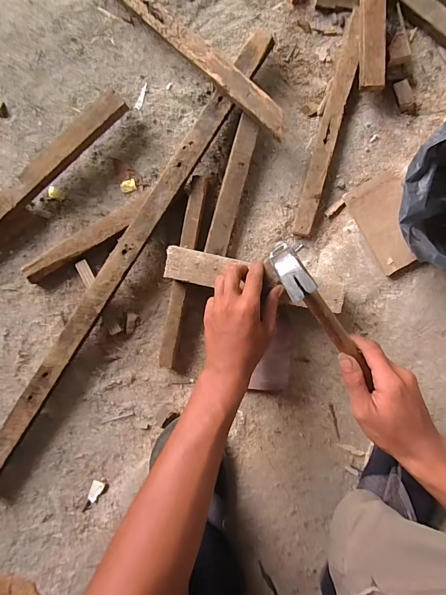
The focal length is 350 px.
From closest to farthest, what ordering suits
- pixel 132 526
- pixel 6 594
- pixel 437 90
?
1. pixel 132 526
2. pixel 437 90
3. pixel 6 594

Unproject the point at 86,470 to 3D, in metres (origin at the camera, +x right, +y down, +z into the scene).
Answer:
(-0.203, 0.258, 0.546)

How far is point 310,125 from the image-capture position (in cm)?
50.1

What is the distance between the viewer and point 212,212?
0.511m

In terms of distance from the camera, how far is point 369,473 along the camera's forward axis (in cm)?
46.2

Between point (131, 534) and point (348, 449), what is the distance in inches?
12.80

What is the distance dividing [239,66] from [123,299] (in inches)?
14.72

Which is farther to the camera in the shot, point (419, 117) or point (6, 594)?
point (6, 594)

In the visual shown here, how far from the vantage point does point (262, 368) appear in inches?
19.20

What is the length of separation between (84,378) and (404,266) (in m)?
0.494

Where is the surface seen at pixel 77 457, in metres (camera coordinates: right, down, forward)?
(-0.215, 0.238, 0.545)

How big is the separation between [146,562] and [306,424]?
0.286 meters

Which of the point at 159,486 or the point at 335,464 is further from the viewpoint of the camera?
the point at 335,464

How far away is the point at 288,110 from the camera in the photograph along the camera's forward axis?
503 mm

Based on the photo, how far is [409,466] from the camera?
1.135 feet

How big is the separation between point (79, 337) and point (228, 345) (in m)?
0.238

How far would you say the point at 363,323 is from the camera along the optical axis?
48.9 cm

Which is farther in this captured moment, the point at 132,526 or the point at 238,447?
the point at 238,447

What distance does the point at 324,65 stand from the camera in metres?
0.494

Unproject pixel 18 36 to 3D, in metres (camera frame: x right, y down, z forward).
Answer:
(-0.311, -0.400, 0.533)

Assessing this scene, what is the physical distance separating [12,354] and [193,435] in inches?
13.90

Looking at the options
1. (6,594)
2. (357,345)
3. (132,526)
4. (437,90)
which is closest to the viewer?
(132,526)

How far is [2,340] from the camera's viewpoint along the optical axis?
54.6 centimetres
